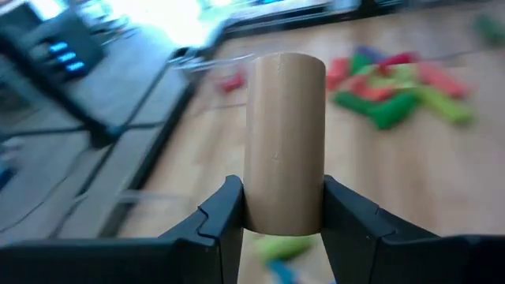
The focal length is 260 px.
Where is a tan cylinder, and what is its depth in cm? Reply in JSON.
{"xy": [285, 148], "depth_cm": 8.2}
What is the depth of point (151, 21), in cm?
367.4
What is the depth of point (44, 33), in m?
2.746
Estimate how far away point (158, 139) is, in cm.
46.6
